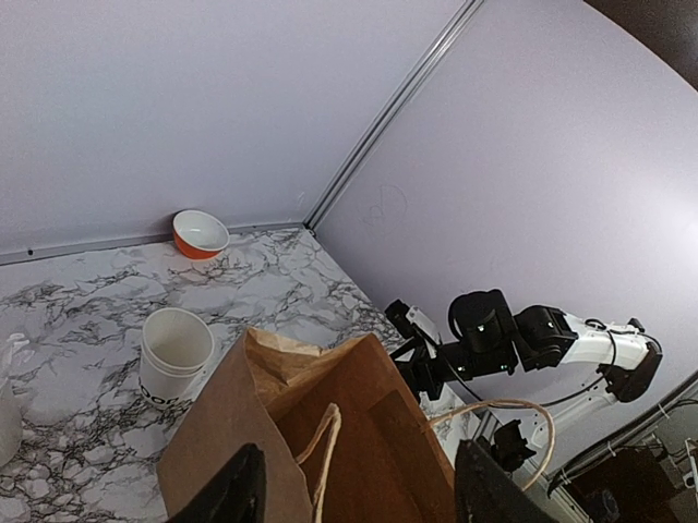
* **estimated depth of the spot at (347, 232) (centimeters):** 104.4
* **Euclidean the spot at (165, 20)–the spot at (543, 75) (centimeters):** 76.9
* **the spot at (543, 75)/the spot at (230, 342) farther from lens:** spot at (543, 75)
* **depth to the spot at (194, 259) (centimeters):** 67.5
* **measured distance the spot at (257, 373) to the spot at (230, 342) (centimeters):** 35.6
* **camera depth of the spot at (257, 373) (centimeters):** 26.5
